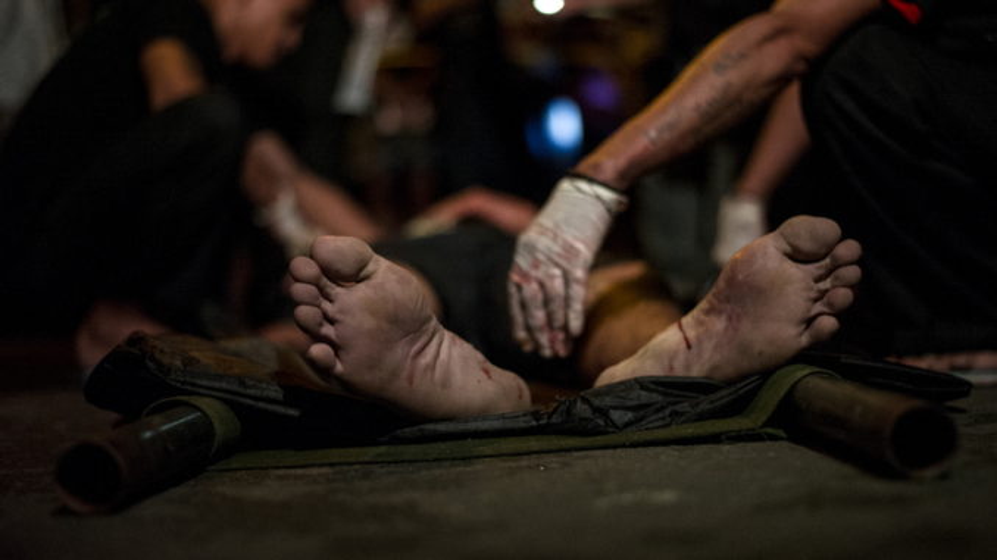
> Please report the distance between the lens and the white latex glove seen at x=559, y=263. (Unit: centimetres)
120.6 cm
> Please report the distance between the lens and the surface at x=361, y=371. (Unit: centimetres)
102.3 cm
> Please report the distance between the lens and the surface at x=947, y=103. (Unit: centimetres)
121.1 cm
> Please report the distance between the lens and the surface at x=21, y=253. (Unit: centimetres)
162.6 cm
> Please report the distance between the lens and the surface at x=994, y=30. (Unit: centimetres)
119.2 cm
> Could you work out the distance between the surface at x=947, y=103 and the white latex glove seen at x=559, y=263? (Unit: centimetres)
37.3 cm
